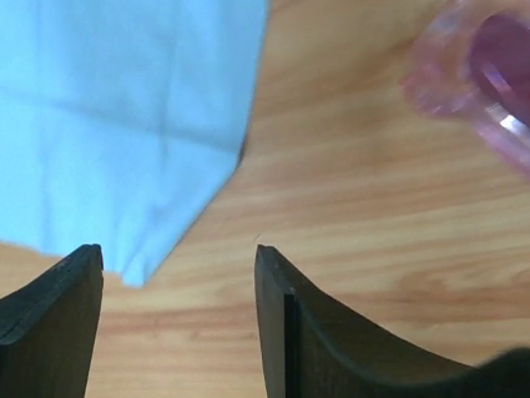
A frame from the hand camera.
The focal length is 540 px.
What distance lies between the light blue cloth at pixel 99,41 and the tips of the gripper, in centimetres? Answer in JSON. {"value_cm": 9.6}
